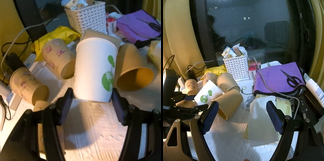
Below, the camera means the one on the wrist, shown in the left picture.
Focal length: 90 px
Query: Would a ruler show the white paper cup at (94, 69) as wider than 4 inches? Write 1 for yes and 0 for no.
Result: 0
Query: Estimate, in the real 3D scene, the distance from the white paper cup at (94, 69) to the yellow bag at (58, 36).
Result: They're about 6.6 inches apart.
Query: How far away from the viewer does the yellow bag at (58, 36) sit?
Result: Its depth is about 8.2 inches.
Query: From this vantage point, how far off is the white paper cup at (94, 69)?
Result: The white paper cup at (94, 69) sits about 4.0 inches away.
